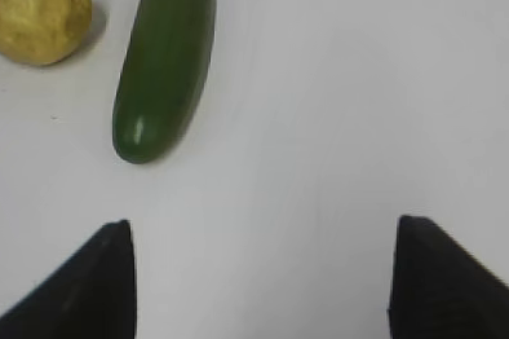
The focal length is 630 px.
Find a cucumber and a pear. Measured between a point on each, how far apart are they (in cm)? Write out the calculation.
Cucumber: pixel (171, 39), depth ≈ 39.0 cm
Pear: pixel (30, 5), depth ≈ 38.2 cm
Offset across the image ≈ 8.5 cm
Depth offset = 39.0 - 38.2 = 0.8 cm
Distance = sqrt(offset across the image^2 + depth offset^2) = sqrt(8.5^2 + 0.8^2) = 8.5 cm
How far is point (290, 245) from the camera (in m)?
0.356
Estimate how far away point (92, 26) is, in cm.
44.7
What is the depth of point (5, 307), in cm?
33.8
